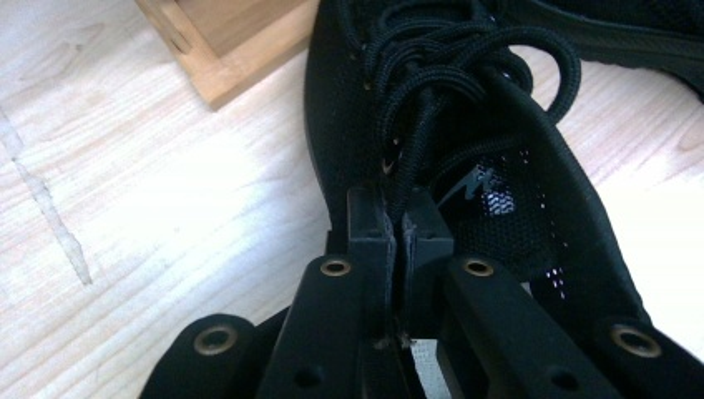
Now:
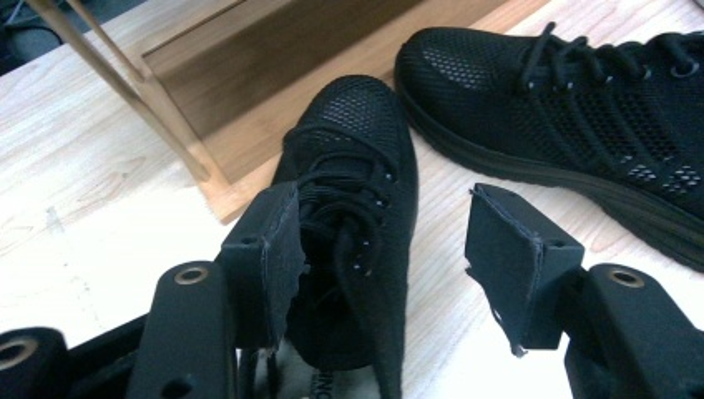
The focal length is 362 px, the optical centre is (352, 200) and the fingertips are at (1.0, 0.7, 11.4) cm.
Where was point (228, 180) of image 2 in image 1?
[215, 52]
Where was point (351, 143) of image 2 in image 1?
out of view
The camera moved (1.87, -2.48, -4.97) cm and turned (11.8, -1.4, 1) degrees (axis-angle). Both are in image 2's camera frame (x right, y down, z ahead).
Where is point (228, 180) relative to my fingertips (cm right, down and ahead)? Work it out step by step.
Same point in image 1: (215, 52)
Lens distortion: small
Without the rotation = (215, 52) rotated by (-11.8, 1.4, -1) degrees = (231, 136)
Shift in y = 136 − 180 = -44 px
Pixels from centre = 136 − 200 = -64 px
Depth = (focal length × move down − pixels from centre × move ahead) / shift = (362 × (-2.48) − (-64) × (-4.97)) / (-44) = (-897.76 − 318.08) / (-44) = -1215.84 / (-44) = 27.6 cm
Right of the camera = (x − centre x) × depth / focal length = (228 − 352) × 27.6 / 362 = -9.5 cm
Down from the camera = (y − centre y) × depth / focal length = (180 − 200) × 27.6 / 362 = -1.5 cm
From the fingertips = (right, down, depth) − fingertips = (-9.5, -1.5, 27.6) − (1.0, 0.7, 11.4) = (-10.5, -2.2, 16.2) cm
Would closing now pinch that exact spot? no
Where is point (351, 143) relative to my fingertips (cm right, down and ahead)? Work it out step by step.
Same point in image 1: out of view, so can't triangulate
Depth ≈ 20.4 cm
Right of the camera = (x − centre x) × depth / focal length = (351 − 352) × 20.4 / 362 = -0.1 cm
Down from the camera = (y − centre y) × depth / focal length = (143 − 200) × 20.4 / 362 = -3.2 cm
From the fingertips = (right, down, depth) − fingertips = (-0.1, -3.2, 20.4) − (1.0, 0.7, 11.4) = (-1.1, -3.9, 9.0) cm
Would closing now pinch that exact spot? no
